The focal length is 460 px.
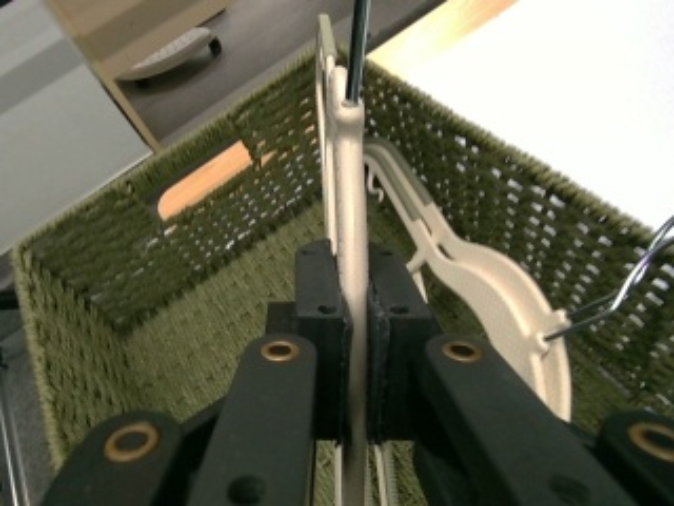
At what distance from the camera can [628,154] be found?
1.171 ft

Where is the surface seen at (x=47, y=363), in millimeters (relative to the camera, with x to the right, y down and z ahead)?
(-150, 57, 223)

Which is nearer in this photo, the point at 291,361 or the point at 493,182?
the point at 291,361

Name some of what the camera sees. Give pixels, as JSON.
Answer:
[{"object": "plastic hanger", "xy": [344, 201]}]

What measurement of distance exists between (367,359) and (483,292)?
0.143 metres

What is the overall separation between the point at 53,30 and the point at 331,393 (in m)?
1.345

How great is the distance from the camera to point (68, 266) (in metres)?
0.300

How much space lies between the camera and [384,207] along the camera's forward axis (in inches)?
14.68

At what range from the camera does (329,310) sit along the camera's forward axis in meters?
0.081

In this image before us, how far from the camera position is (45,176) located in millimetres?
1240

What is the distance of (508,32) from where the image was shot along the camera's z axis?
47.1 cm

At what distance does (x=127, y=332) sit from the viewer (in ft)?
1.172

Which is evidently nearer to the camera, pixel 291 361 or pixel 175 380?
pixel 291 361

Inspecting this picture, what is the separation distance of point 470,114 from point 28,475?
3.976ft

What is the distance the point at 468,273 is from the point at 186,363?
217 mm

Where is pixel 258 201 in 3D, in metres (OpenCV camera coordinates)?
(-0.064, -0.042, 0.365)

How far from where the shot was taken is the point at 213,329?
34.2cm

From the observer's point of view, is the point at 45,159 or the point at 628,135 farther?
the point at 45,159
